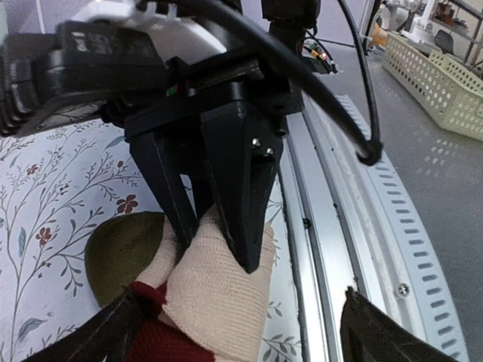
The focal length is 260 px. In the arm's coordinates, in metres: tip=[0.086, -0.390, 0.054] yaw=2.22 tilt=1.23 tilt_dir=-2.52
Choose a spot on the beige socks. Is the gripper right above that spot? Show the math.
Beige socks: at (215, 298)
Where the gripper would land: (238, 311)
Error right in the image: about -0.010 m
Error up in the image: about 0.005 m
Image right, in the arm's axes = (cos(yaw), sin(yaw)) = (cos(2.22), sin(2.22)) = (-0.605, 0.797)
Image up, in the arm's axes = (-sin(yaw), cos(yaw)) = (-0.797, -0.605)
Move = error right * image right + error up * image up = -0.010 * (-0.605, 0.797) + 0.005 * (-0.797, -0.605) = (0.002, -0.011) m
Target = tip + move = (0.086, -0.390) + (0.002, -0.011) = (0.088, -0.401) m
Distance to move = sqrt(0.002^2 + (-0.011)^2) = 0.011 m
Lined up (within 0.02 m)? 0.011 < 0.02, so yes
